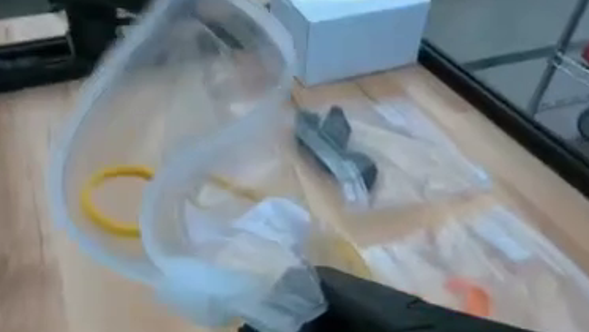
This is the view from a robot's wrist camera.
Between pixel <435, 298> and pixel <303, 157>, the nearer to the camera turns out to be pixel <435, 298>.
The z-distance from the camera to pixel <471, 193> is 468 millimeters.
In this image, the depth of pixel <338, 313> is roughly 86 millimeters.
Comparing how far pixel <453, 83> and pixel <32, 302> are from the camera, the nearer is pixel <32, 302>.
